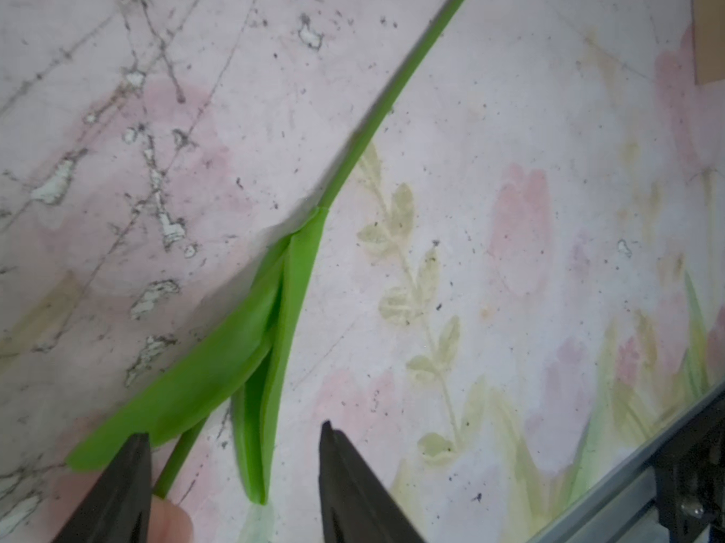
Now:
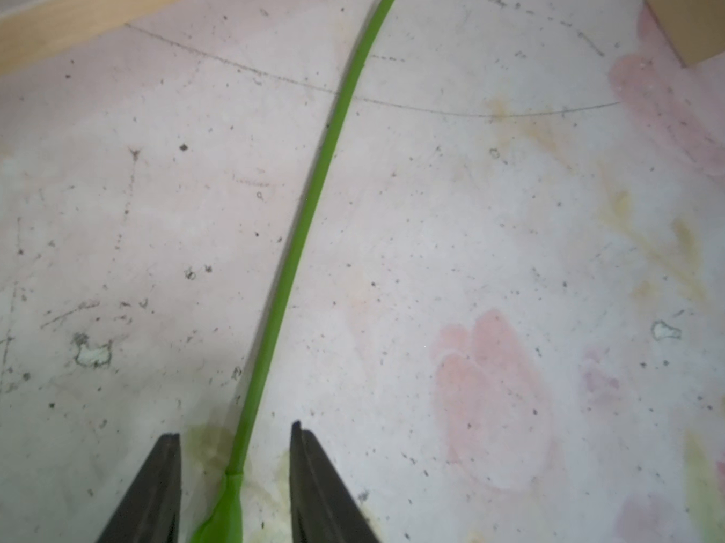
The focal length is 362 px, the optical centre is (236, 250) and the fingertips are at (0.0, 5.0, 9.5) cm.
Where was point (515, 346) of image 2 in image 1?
[546, 203]
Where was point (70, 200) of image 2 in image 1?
out of view
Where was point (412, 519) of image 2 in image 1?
[457, 275]
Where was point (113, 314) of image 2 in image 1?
[329, 16]
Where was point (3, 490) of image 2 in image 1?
[229, 95]
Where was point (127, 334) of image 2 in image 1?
[334, 37]
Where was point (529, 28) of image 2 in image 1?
out of view
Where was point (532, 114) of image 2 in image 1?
[607, 54]
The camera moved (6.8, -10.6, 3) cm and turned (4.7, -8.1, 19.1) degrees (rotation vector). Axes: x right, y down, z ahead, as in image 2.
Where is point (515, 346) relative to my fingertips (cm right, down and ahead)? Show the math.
Same point in image 1: (546, 203)
Lens distortion: small
With the camera's turn undone = (546, 203) rotated by (-4.7, 8.1, -19.1) degrees = (605, 108)
Disparity in y = 108 - 346 = -238 px
Pixels from centre = 108 - 250 = -142 px
Depth = (focal length * move down - pixels from centre * move ahead) / disparity = (362 * (-10.6) - (-142) * 3) / (-238) = (-3837.2 - (-426)) / (-238) = -3411.2 / (-238) = 14.3 cm
Right of the camera: about 11.1 cm
Down from the camera: about 3.6 cm
From the fingertips = (right, down, depth) - fingertips = (11.1, 3.6, 14.3) - (0.0, 5.0, 9.5) = (11.1, -1.4, 4.8) cm
Between the fingers? no
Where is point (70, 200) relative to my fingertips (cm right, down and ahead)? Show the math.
Same point in image 1: out of view, so can't triangulate
Depth: about 11.8 cm
Right of the camera = (x - centre x) * depth / focal length = (70 - 236) * 11.8 / 362 = -5.4 cm
Down from the camera = (y - centre y) * depth / focal length = (200 - 250) * 11.8 / 362 = -1.6 cm
From the fingertips = (right, down, depth) - fingertips = (-5.4, -1.6, 11.8) - (0.0, 5.0, 9.5) = (-5.4, -6.6, 2.3) cm
Between the fingers? no
